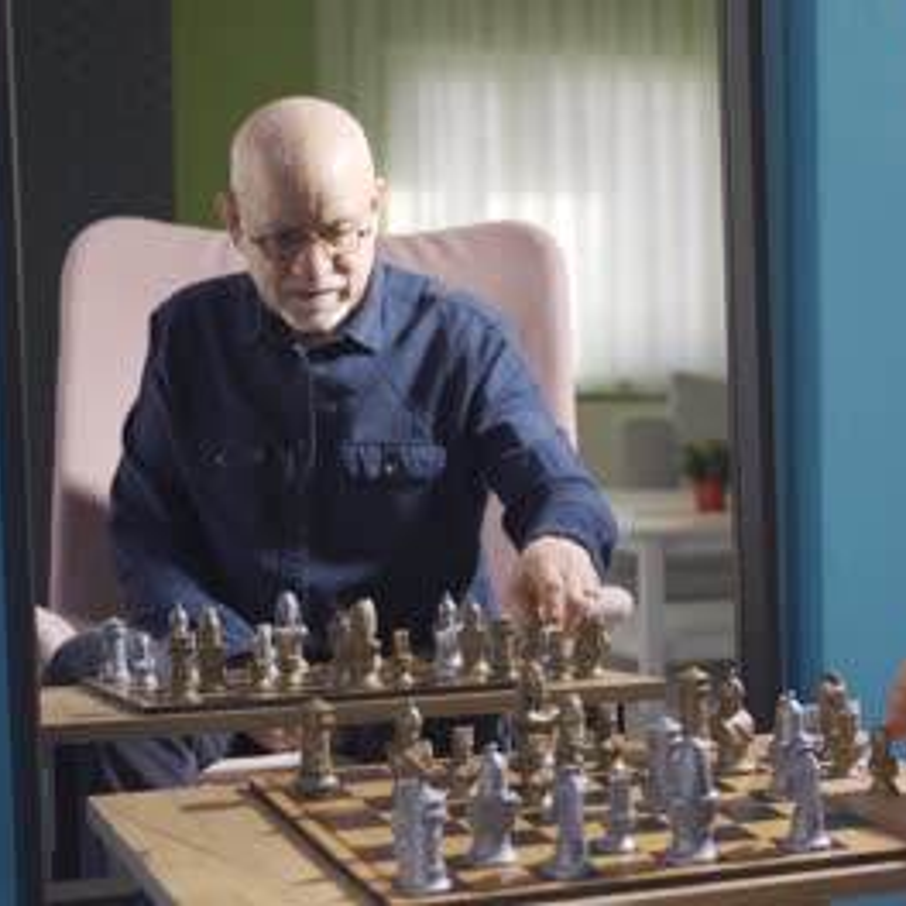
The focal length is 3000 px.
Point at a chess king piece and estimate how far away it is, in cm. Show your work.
Position in the image: (691, 804)
Edge pixels: (688, 736), (694, 863)
Apparent span = sqrt((694 - 688)^2 + (863 - 736)^2) = 127 px
Real span: about 8.0 cm
Distance = focal length * real span / apparent span = 3000 * 8.0 / 127 = 189.0 cm
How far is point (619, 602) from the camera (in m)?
2.411
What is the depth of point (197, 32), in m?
2.255
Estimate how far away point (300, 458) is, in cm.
234.3
